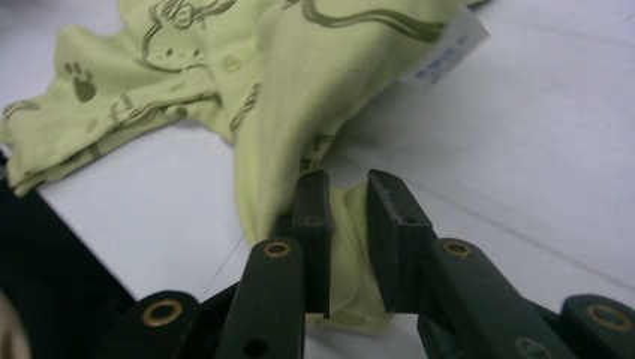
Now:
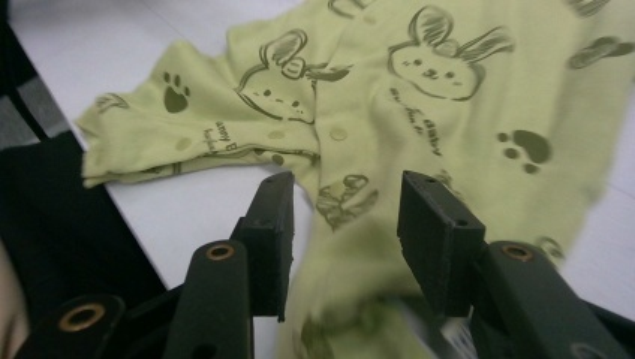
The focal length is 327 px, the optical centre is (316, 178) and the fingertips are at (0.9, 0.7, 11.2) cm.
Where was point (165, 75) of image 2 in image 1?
[66, 66]
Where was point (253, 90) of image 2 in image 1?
[157, 54]
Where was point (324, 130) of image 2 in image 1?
[217, 65]
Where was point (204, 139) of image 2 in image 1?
[110, 114]
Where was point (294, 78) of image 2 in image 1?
[186, 27]
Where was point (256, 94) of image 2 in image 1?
[160, 57]
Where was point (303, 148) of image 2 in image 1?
[202, 92]
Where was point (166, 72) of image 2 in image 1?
[67, 63]
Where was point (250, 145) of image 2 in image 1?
[152, 105]
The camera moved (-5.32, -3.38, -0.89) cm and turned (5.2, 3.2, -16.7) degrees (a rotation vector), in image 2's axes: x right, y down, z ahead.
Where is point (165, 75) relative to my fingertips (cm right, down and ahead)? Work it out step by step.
Same point in image 1: (66, 66)
Lens distortion: small
Without the rotation = (66, 66) rotated by (-5.2, -3.2, 16.7) degrees = (86, 25)
Parallax in x = 86 - 165 = -79 px
Pixels from centre = 86 - 316 = -230 px
Depth = (focal length * move right - pixels from centre * move ahead) / parallax = (327 * (-5.32) - (-230) * (-0.89)) / (-79) = (-1739.64 - 204.7) / (-79) = -1944.34 / (-79) = 24.6 cm
Right of the camera ≈ -11.5 cm
Down from the camera ≈ -7.9 cm
From the fingertips = (right, down, depth) - fingertips = (-11.5, -7.9, 24.6) - (0.9, 0.7, 11.2) = (-12.4, -8.6, 13.4) cm
Would the fingertips close on that exact spot? no
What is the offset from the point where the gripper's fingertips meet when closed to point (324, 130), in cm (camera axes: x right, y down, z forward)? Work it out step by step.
Same point in image 1: (217, 65)
Lens distortion: small
Without the rotation = (217, 65) rotated by (-5.2, -3.2, 16.7) degrees = (232, 70)
Parallax in x = 232 - 324 = -92 px
Pixels from centre = 232 - 316 = -84 px
Depth = (focal length * move right - pixels from centre * move ahead) / parallax = (327 * (-5.32) - (-84) * (-0.89)) / (-92) = (-1739.64 - 74.76) / (-92) = -1814.4 / (-92) = 19.7 cm
Right of the camera = (x - centre x) * depth / focal length = (324 - 316) * 19.7 / 327 = 0.5 cm
Down from the camera = (y - centre y) * depth / focal length = (130 - 178) * 19.7 / 327 = -2.9 cm
From the fingertips = (right, down, depth) - fingertips = (0.5, -2.9, 19.7) - (0.9, 0.7, 11.2) = (-0.4, -3.6, 8.5) cm
Would the fingertips close on that exact spot? no
